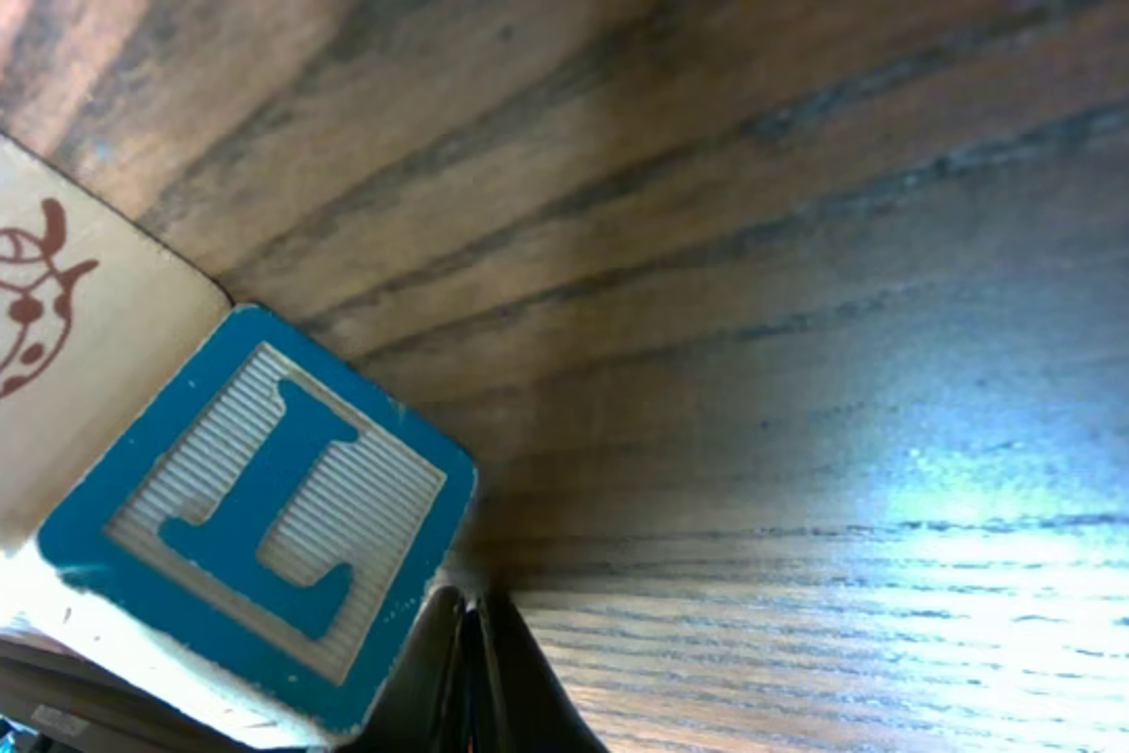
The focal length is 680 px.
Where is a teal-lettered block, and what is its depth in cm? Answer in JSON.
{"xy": [247, 482], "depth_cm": 5.9}
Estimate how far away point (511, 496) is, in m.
0.073
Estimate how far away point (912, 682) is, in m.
0.069
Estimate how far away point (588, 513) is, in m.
0.070
